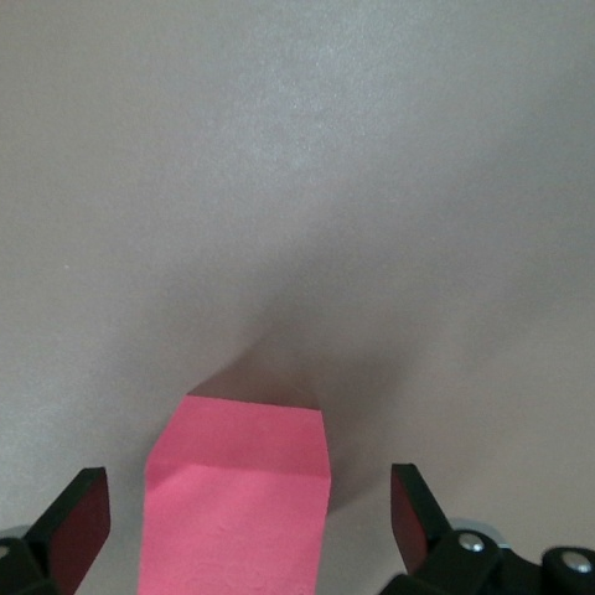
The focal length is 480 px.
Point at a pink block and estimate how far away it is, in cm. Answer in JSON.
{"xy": [238, 476], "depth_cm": 15.5}
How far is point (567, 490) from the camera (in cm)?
21.7
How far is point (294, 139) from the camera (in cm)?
19.5
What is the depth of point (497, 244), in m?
0.200
